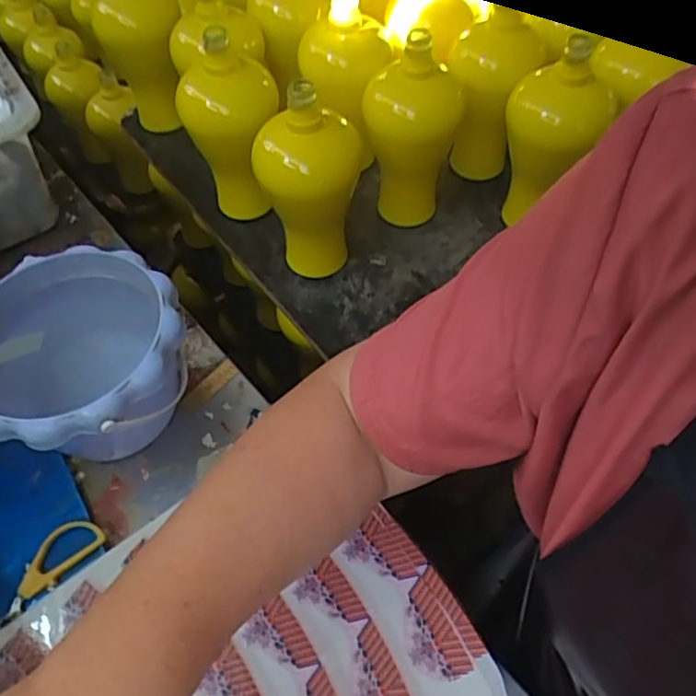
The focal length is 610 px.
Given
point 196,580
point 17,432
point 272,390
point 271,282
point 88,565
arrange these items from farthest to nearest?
1. point 272,390
2. point 271,282
3. point 88,565
4. point 17,432
5. point 196,580

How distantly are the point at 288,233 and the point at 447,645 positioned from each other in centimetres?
39.7

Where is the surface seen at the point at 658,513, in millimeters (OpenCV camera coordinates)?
(127, 68, 250)

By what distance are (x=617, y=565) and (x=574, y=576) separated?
0.035 m

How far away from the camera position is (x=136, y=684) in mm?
249

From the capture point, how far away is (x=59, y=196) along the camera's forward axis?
26.35 inches

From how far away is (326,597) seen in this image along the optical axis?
428mm

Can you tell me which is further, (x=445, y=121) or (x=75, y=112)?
(x=75, y=112)

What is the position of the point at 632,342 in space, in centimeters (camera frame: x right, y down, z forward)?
(11.2, -0.2, 24.1)

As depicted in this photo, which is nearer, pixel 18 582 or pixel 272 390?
pixel 18 582

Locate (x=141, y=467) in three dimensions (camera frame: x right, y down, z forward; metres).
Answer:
(-0.165, 0.095, 0.491)

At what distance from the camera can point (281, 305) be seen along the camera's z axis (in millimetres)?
671

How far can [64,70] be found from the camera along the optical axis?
103.4cm

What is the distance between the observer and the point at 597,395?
26.7 centimetres

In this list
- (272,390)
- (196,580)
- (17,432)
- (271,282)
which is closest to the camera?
(196,580)

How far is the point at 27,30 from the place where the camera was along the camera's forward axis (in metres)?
1.154

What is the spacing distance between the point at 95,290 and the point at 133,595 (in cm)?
28.8

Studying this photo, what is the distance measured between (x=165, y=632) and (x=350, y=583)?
19.4cm

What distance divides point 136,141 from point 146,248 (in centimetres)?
38.4

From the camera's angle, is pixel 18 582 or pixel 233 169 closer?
pixel 18 582

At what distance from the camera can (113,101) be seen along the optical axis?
1.036m

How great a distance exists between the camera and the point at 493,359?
287 mm

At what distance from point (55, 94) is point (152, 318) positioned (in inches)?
32.60
